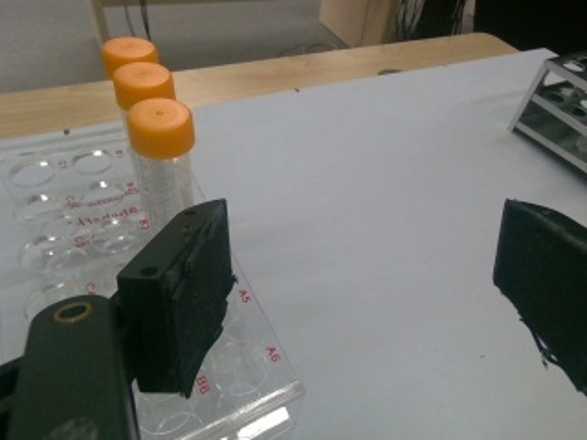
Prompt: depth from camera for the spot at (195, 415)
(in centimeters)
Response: Roughly 12.1 cm.

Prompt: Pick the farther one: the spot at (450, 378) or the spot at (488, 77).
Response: The spot at (488, 77).

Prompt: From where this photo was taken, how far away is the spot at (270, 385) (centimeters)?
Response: Roughly 12.8 cm.

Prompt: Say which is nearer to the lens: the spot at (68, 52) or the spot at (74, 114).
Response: The spot at (74, 114).

